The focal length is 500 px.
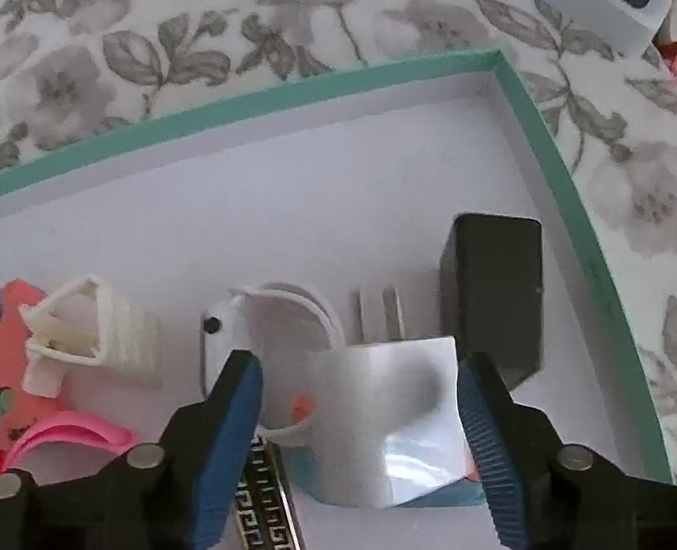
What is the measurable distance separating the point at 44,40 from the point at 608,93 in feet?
1.124

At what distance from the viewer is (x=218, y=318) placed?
16.0 centimetres

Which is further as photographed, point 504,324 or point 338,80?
point 338,80

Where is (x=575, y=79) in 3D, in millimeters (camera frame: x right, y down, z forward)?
(126, -102, 227)

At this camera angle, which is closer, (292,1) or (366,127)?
(366,127)

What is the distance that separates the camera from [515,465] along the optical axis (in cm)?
7.7

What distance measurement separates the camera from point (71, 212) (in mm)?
213

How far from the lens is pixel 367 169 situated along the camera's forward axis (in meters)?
0.212

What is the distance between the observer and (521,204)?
20.5 centimetres

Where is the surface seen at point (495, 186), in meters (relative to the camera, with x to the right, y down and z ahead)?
(0.069, -0.038, 0.208)

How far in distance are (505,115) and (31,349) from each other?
0.704ft

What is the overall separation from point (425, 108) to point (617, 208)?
10.3cm

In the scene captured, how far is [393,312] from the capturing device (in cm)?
19.4

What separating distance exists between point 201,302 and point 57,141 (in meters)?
0.128

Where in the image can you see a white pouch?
[394, 422]

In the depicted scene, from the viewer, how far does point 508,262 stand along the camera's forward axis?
5.94 inches

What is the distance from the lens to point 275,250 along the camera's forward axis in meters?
0.204

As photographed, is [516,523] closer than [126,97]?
Yes
